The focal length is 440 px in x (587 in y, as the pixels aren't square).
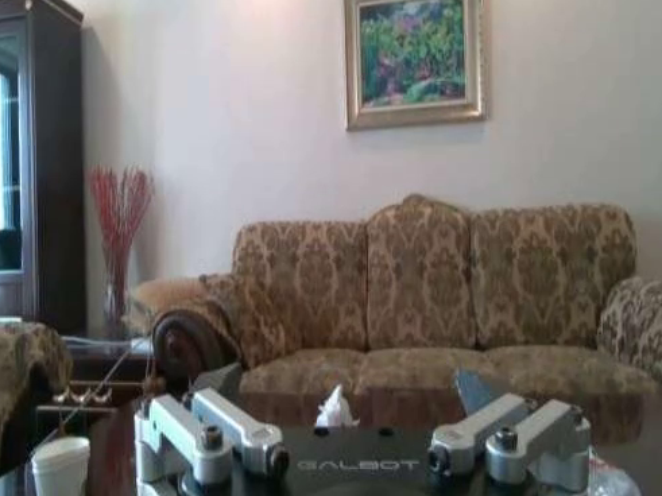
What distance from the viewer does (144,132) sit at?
280.6 centimetres

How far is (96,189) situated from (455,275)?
2.131 metres

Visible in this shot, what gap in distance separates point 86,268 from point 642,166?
3.355 m

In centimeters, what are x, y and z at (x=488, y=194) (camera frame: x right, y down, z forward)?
(88.4, -22.5, 245.7)

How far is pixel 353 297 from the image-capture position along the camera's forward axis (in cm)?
225.0

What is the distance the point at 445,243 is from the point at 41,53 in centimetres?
247.0

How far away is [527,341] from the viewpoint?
2.040 metres

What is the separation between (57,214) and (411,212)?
213.9 centimetres

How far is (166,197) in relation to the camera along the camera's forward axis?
2777mm

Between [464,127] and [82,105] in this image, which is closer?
[464,127]

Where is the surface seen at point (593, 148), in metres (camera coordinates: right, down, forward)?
(1.418, -0.402, 2.361)

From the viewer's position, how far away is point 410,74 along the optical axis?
2.536 meters

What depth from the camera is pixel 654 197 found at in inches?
90.65

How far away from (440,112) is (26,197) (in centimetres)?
242.9

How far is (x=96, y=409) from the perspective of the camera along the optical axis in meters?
1.924

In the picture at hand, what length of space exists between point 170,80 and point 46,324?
1342 millimetres

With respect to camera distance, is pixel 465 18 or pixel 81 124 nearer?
pixel 465 18

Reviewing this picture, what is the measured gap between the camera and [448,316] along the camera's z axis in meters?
2.144

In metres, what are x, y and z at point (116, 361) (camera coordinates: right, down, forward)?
(-0.950, 0.378, 1.919)

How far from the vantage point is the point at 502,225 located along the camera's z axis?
2168 mm
